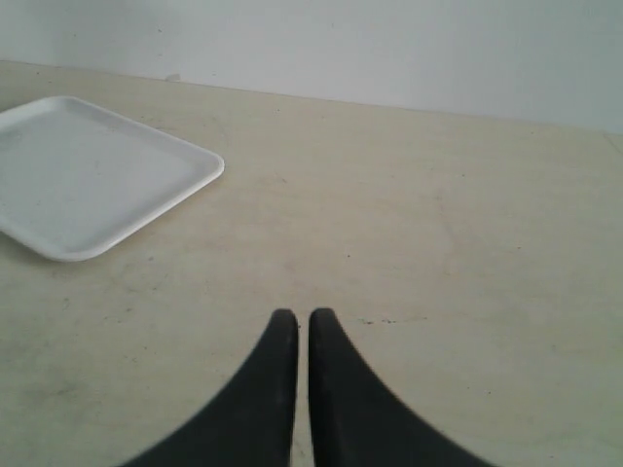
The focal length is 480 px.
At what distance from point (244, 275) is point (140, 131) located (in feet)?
0.866

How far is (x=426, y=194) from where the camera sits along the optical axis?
1.603ft

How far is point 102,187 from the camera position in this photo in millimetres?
449

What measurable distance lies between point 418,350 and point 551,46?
1.525 feet

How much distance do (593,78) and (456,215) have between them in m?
0.323

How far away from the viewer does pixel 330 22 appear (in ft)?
1.988

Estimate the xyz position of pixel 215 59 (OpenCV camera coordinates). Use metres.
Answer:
(-0.128, -0.208, 0.653)

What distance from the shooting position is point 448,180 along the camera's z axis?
0.515 meters

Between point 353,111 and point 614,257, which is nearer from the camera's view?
point 614,257

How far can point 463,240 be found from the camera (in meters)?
0.427

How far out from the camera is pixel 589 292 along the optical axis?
38.4 cm

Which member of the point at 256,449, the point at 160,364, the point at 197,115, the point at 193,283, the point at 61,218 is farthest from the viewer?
the point at 197,115

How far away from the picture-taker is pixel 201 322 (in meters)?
0.325

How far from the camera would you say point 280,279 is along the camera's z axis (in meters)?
0.366

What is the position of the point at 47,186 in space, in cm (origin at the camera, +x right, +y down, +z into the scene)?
(-24.0, -2.4, 44.3)

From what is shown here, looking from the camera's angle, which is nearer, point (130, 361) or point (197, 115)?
point (130, 361)

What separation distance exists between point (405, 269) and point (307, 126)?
27.3 centimetres

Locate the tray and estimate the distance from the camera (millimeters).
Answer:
(89,175), 462 millimeters
